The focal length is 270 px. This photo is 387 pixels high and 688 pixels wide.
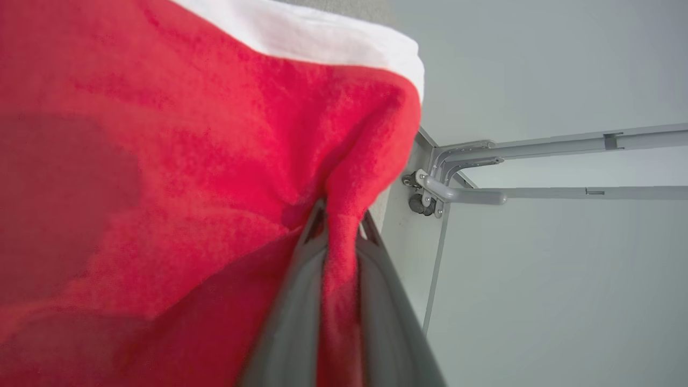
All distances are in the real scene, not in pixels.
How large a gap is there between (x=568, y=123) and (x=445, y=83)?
11.50 inches

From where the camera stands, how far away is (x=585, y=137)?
58.9 centimetres

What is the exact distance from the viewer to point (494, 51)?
499mm

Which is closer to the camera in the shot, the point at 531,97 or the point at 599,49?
the point at 599,49

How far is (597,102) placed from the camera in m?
0.511

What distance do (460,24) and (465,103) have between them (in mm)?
192

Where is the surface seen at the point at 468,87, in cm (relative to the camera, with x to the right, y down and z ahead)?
(28.1, -23.1, 58.2)

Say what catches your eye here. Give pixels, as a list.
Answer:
- white band [323, 43]
- red garment [161, 162]

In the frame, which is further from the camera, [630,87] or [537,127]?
[537,127]

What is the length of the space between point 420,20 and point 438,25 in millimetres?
36

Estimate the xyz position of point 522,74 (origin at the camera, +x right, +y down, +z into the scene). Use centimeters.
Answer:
(36.0, -23.4, 51.8)

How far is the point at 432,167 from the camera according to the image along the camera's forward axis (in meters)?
0.825

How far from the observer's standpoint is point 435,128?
0.734m

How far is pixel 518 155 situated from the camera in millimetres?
686

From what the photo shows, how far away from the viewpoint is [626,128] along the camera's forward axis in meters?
0.529

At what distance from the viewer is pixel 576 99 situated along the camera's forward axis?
1.709ft

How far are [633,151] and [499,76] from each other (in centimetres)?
34.0

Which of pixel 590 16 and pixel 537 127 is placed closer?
pixel 590 16
